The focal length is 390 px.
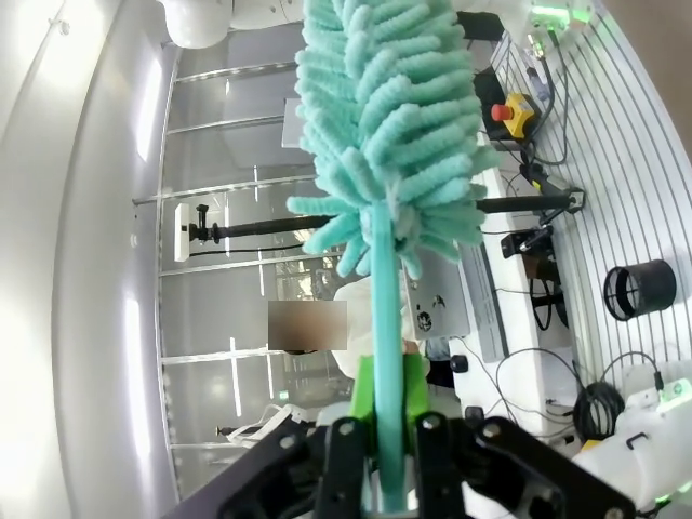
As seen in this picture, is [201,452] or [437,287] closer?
[437,287]

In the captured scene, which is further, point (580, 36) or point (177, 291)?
point (177, 291)

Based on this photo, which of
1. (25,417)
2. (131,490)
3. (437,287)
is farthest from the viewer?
(131,490)

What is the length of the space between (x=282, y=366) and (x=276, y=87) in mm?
2440

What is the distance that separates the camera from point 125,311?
2.35 metres

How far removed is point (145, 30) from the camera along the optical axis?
102.75 inches

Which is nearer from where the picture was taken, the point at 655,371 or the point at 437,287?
the point at 655,371

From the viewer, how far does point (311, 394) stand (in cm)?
273.8

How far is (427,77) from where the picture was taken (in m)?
0.13

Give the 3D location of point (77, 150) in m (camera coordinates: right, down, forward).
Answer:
(-1.520, -0.696, 1.879)

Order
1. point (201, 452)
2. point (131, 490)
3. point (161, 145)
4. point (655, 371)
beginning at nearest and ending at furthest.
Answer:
point (655, 371) < point (131, 490) < point (201, 452) < point (161, 145)

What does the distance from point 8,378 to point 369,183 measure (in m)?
1.90

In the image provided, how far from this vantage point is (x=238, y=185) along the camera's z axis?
10.065 ft

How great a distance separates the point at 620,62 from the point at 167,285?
2.91 metres

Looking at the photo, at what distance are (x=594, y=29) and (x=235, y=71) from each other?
341.9 cm

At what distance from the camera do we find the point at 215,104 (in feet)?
10.47

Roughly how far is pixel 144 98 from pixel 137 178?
707 mm

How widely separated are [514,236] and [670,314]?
36.5 cm

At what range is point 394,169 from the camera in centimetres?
12.9

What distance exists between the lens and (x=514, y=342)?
775mm

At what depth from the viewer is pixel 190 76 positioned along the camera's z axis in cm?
316.6

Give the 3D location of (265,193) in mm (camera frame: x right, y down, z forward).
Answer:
(-575, -618, 3084)

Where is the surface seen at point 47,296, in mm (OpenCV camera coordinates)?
(-1451, 135, 1591)
